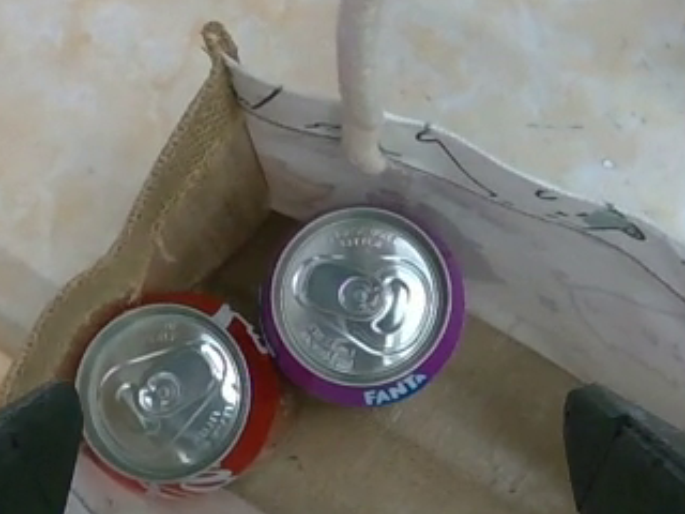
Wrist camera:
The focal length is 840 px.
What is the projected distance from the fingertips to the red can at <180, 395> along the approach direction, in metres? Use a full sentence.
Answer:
The forward offset of the red can at <180, 395> from the gripper's fingertips along the gripper's pointing direction is 0.057 m.
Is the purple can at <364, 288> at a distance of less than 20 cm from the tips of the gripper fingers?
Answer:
Yes.
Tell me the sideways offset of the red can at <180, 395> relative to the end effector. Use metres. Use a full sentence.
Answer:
The horizontal offset in the image from the tool tip to the red can at <180, 395> is 0.042 m to the left.
